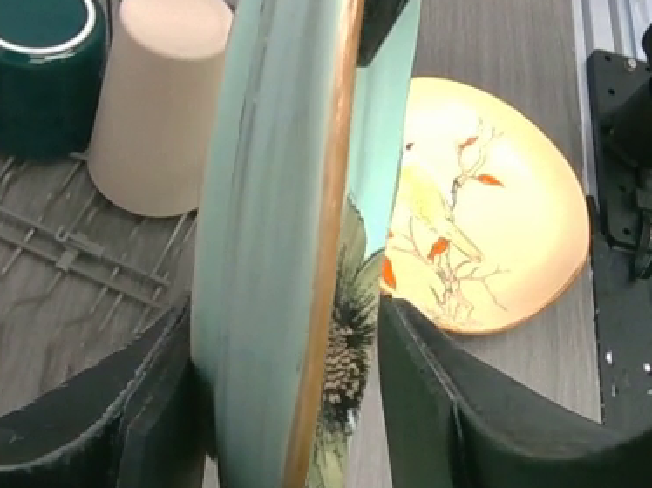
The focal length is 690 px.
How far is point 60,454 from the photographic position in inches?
2.41

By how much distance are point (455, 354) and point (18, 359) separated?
34.6 centimetres

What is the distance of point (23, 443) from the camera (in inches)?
2.71

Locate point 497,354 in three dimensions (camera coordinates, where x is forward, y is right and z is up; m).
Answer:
(0.461, 0.114, -0.074)

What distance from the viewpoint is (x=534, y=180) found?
0.513 meters

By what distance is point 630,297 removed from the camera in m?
0.507

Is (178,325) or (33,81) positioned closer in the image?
(178,325)

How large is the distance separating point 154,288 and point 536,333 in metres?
0.259

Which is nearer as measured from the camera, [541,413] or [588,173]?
[541,413]

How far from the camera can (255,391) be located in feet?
0.306

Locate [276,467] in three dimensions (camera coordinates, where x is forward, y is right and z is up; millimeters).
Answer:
(95, -7, -31)

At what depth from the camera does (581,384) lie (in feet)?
1.529

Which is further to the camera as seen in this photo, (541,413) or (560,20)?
(560,20)

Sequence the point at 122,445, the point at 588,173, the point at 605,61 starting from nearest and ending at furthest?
the point at 122,445
the point at 588,173
the point at 605,61

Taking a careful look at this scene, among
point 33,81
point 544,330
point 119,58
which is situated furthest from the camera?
point 544,330

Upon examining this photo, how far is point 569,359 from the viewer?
0.472 m

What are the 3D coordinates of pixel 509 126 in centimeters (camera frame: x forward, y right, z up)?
(52.2, 14.0, 9.0)

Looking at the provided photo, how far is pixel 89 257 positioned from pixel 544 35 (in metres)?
0.447

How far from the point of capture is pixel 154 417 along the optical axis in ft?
0.270

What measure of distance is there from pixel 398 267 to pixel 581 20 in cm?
35.1

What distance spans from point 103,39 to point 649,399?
426 millimetres

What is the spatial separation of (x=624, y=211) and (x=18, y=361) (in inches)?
17.44

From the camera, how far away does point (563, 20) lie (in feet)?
2.103
